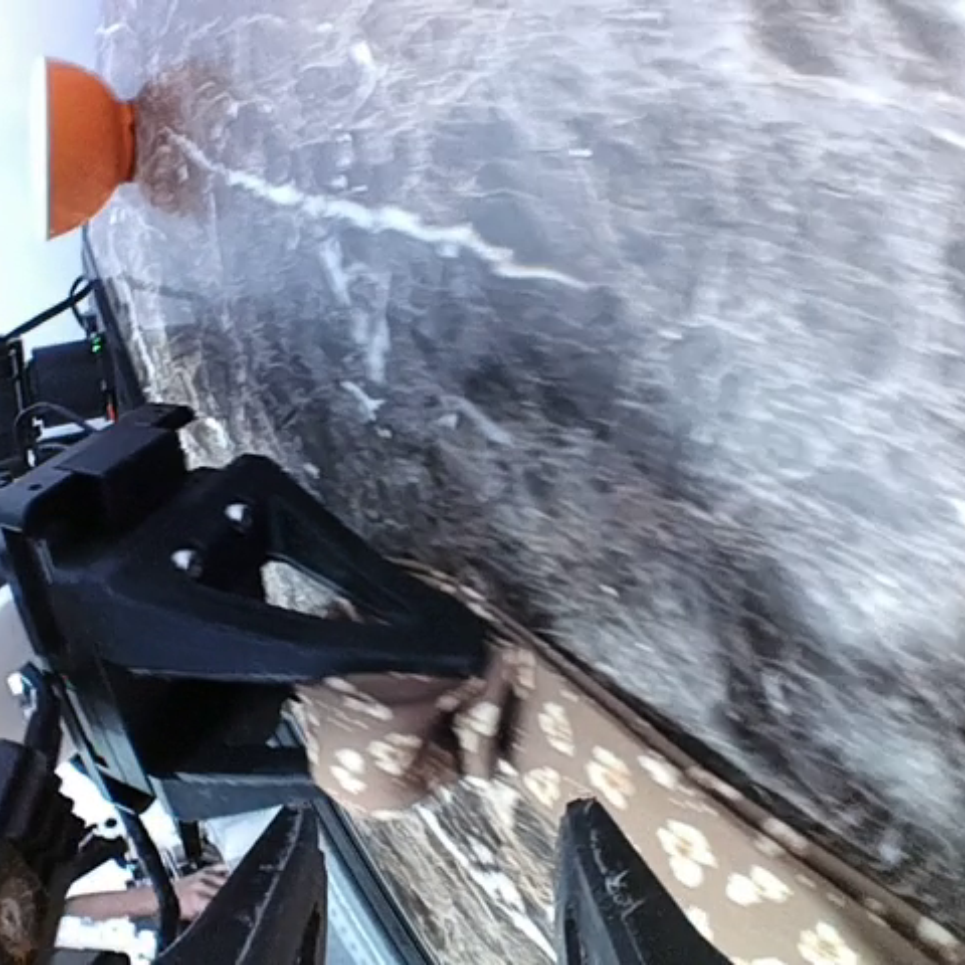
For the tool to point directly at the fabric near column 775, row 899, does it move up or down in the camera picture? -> down
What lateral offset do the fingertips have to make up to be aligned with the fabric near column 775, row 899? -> right 54 millimeters
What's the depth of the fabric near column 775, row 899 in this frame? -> roughly 88 millimeters
